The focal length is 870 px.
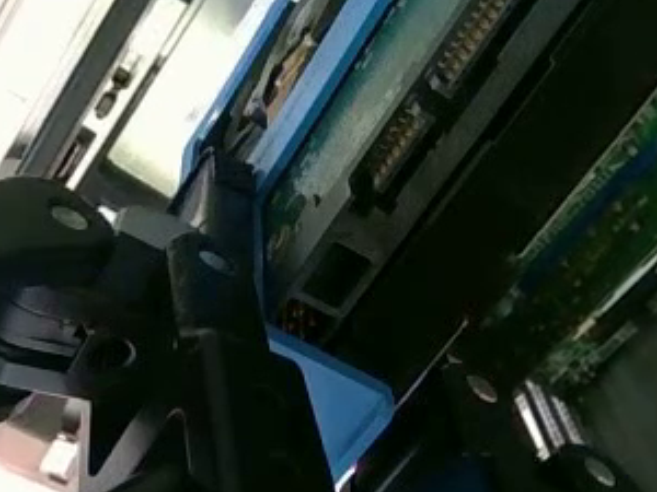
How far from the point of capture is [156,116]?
317mm

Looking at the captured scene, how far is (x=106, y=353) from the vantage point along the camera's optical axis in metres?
0.114

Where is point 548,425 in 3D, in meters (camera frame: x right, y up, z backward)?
(0.125, -0.103, -0.502)

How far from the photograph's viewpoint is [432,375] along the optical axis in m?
0.138

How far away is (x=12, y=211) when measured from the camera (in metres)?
0.107

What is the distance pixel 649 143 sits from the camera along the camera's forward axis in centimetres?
48.5

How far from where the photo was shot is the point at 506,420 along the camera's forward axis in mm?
129

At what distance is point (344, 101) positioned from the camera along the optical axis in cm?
15.2

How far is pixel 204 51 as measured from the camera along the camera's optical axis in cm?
30.8

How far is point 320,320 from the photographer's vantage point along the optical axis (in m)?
0.141

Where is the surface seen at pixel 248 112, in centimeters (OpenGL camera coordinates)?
(-1.9, 3.0, -19.9)

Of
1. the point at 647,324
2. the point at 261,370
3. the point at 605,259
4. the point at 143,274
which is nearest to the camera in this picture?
the point at 261,370

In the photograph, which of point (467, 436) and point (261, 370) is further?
point (467, 436)

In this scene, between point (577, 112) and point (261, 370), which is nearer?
point (261, 370)

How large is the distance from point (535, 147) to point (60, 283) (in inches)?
2.79

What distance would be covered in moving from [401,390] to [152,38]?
0.640 ft

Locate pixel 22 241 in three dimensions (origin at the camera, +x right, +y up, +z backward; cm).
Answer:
(-3.7, 0.1, -10.3)

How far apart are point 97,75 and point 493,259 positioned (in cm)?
20.2

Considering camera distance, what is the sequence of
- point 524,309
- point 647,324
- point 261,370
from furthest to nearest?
point 647,324, point 524,309, point 261,370

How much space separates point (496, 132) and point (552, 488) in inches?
2.04

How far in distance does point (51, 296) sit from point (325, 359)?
1.72 inches

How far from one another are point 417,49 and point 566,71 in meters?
0.022
